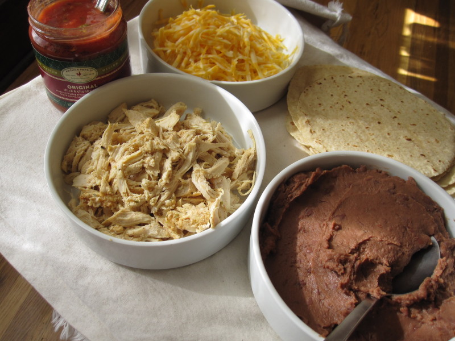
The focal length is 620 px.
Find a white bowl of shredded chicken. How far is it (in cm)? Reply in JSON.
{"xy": [157, 169], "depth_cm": 46.6}
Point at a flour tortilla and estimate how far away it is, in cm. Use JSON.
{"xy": [297, 90], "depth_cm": 56.5}
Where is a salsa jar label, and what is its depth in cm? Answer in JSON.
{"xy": [81, 74], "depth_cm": 48.2}
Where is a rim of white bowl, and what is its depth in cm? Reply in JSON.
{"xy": [172, 241], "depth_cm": 42.4}
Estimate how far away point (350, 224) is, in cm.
44.2
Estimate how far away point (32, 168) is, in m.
0.505
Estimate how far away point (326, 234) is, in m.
0.435
